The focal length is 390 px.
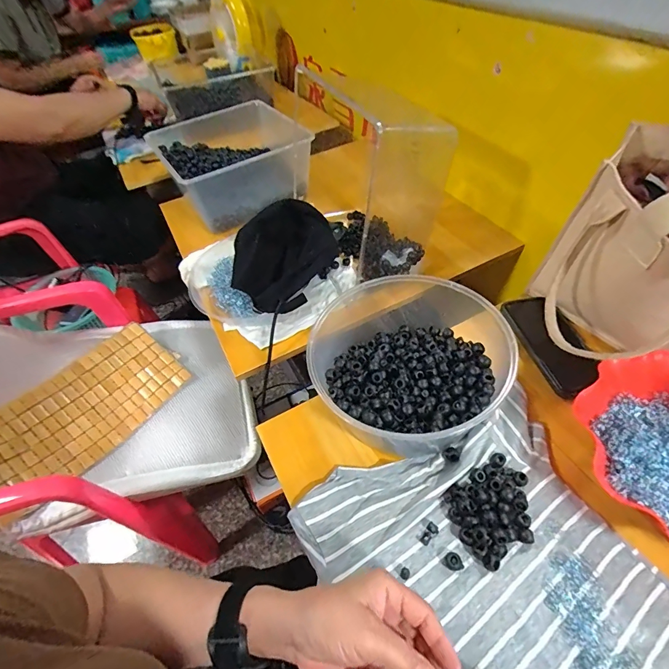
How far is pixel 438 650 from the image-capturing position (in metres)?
0.30

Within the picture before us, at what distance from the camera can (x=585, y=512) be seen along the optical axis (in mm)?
393

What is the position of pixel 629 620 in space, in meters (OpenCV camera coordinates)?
(0.258, 0.250, 0.338)

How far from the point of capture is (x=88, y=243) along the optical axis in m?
1.14

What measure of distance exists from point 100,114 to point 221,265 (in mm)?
623

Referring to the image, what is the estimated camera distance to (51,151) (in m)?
1.10

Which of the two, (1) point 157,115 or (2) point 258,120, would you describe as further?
(1) point 157,115

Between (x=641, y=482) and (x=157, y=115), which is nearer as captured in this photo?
(x=641, y=482)

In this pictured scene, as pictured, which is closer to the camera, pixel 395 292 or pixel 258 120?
pixel 395 292

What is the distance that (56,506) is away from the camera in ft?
2.02

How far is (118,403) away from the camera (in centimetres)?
75.0

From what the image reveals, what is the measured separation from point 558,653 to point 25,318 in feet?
3.96

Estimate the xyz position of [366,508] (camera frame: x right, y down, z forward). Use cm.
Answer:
(3.4, 18.7, 41.3)

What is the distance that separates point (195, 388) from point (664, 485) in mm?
712

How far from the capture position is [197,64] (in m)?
1.51

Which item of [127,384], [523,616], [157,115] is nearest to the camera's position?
[523,616]

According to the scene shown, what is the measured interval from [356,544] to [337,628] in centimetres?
11.2

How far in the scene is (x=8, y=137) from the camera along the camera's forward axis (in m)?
0.90

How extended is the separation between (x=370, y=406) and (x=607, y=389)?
273 mm

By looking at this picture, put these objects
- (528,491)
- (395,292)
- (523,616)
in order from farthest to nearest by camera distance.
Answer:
(395,292), (528,491), (523,616)

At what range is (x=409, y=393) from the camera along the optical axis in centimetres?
45.5

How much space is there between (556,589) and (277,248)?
21.17 inches

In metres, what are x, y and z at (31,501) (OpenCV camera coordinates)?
(-0.397, 0.218, 0.504)
